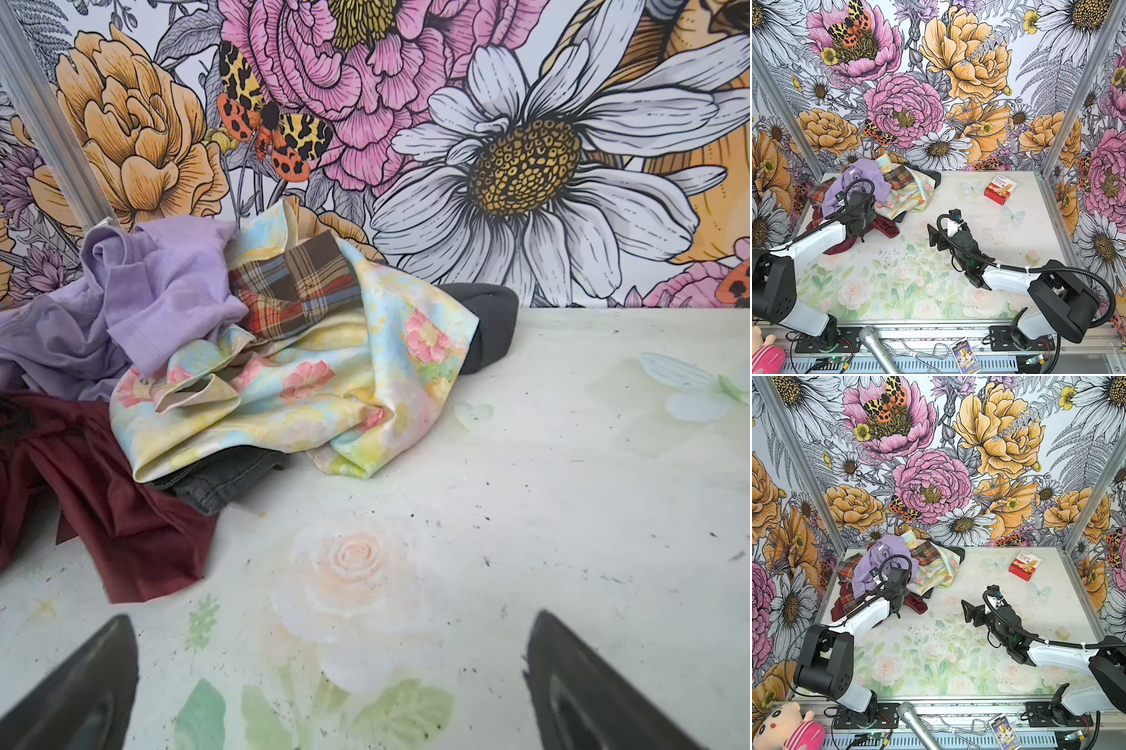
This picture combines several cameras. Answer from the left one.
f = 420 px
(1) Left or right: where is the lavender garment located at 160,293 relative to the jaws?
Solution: left
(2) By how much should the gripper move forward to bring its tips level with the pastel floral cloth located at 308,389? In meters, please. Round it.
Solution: 0.25
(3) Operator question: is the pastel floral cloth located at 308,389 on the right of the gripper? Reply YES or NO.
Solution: NO.
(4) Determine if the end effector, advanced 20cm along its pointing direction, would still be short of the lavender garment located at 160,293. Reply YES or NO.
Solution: YES.
